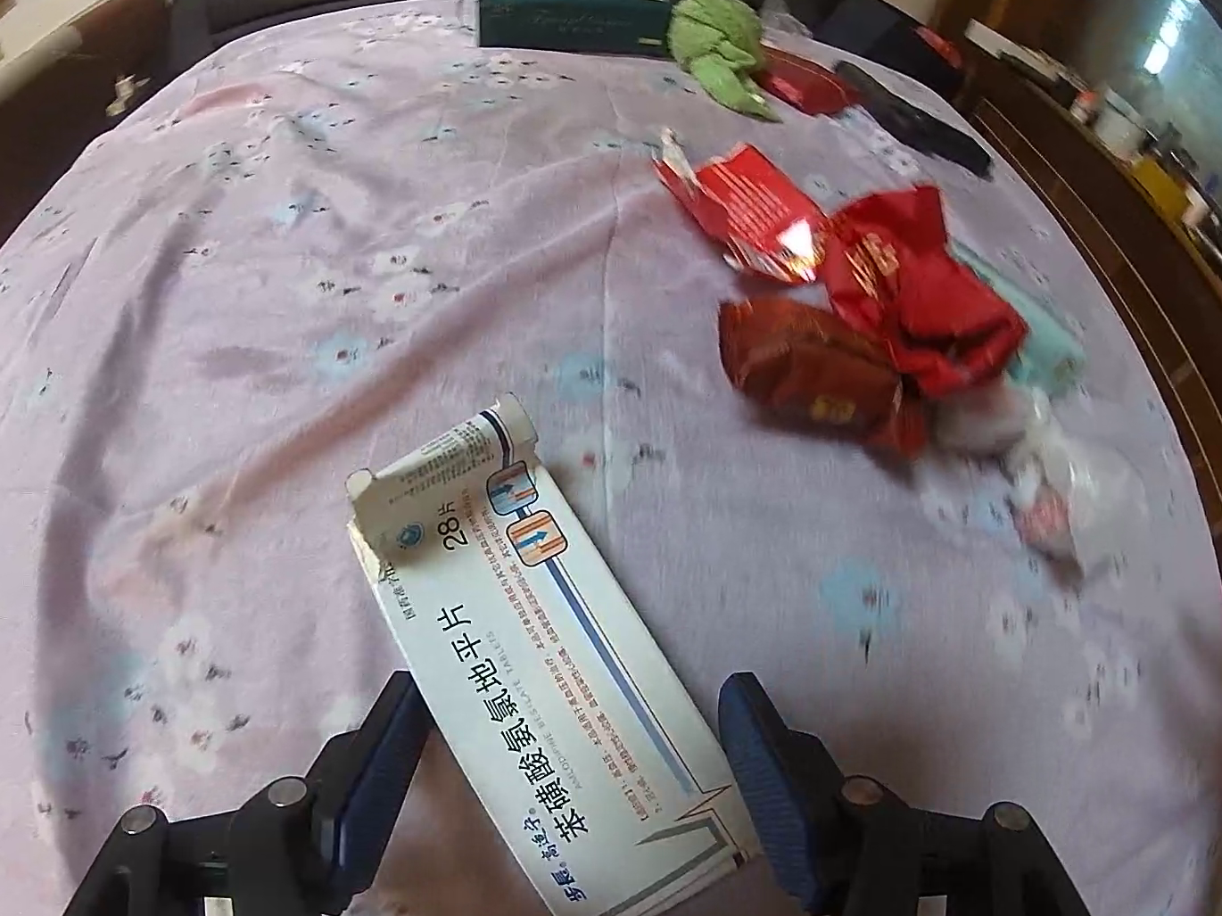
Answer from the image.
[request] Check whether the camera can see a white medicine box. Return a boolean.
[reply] true
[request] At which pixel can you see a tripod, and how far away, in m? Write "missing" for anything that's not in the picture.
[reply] missing
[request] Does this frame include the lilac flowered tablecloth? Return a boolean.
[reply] true
